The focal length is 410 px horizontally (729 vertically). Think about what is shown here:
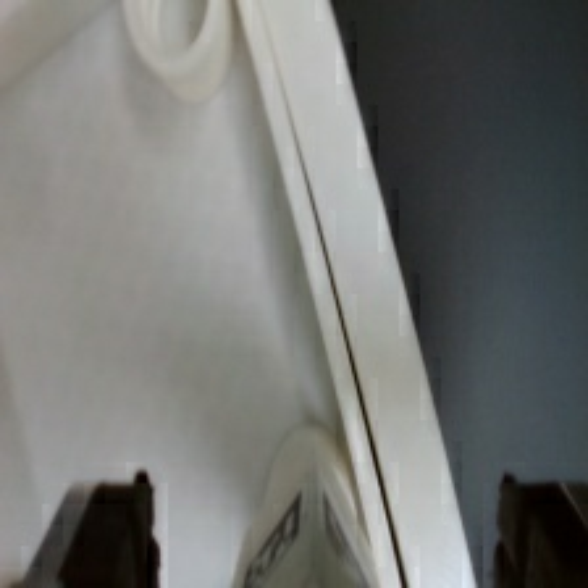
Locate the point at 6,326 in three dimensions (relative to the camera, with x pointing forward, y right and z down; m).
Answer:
(0.165, -0.116, 0.008)

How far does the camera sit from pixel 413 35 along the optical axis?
0.520ft

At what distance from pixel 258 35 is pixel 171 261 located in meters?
0.06

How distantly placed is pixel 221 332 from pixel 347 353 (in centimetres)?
5.3

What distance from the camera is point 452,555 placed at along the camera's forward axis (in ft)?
0.45

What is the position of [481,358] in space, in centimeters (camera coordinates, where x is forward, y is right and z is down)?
(16.1, 7.1, 1.5)

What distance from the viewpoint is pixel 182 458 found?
163 mm

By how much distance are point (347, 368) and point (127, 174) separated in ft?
0.31

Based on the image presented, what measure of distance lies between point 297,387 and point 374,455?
3.6 cm

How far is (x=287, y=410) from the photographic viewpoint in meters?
0.16

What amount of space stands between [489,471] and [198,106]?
0.454 ft

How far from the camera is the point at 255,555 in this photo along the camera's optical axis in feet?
0.37

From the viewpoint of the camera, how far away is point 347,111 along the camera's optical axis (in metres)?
0.13

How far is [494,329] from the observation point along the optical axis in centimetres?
16.0

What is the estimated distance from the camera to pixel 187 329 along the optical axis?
16.2 centimetres

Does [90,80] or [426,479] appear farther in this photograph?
[90,80]

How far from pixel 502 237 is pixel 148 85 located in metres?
0.14

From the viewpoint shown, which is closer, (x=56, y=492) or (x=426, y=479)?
(x=426, y=479)

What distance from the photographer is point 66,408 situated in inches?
6.48

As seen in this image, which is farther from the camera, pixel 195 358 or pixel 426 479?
pixel 195 358

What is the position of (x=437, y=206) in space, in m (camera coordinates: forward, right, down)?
(0.160, 0.053, -0.018)
